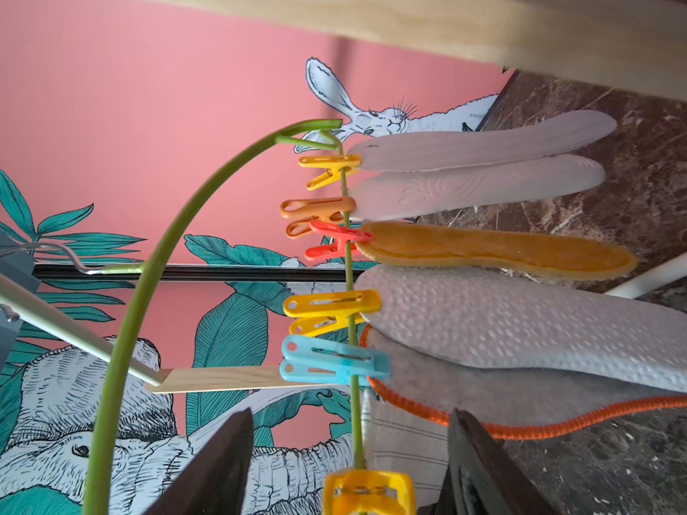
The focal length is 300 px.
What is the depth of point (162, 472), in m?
0.682
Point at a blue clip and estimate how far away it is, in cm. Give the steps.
Location: (319, 361)
Opposite edges: (285, 357), (390, 364)
Apparent span = √((390 − 285)² + (364 − 357)²) = 105 px
Real span ≈ 5.4 cm
Depth = focal length × real span ÷ apparent span = 300 × 5.4 ÷ 105 = 15.4 cm
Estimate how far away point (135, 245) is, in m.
0.776
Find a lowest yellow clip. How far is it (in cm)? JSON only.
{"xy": [361, 485], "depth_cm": 12.5}
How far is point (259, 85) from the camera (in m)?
0.449
